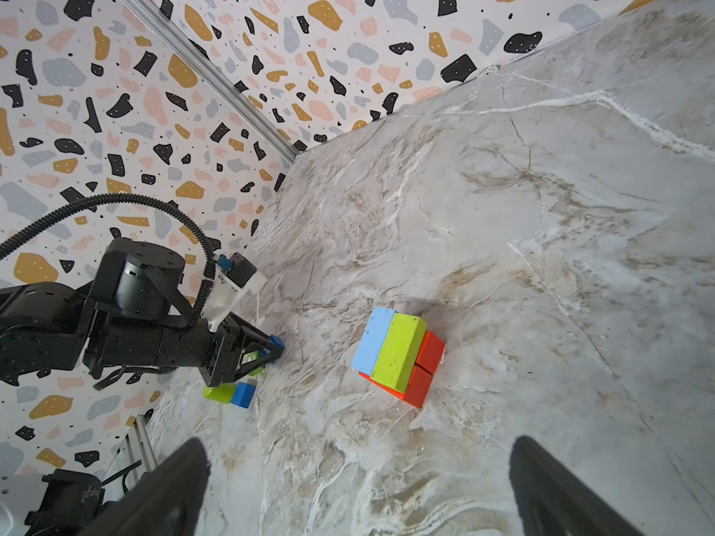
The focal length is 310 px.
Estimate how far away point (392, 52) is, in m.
0.539
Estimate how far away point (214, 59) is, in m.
0.727
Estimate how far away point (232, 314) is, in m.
0.441
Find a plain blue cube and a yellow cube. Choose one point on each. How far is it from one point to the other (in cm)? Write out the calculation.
Plain blue cube: at (380, 319), depth ~ 29.9 cm
Yellow cube: at (392, 372), depth ~ 26.1 cm
Offset in the image plane ~ 3.7 cm
Depth offset = 29.9 - 26.1 = 3.8 cm
Total distance = sqrt(offset in the image plane**2 + depth offset**2) = sqrt(3.7**2 + 3.8**2) = 5.3 cm
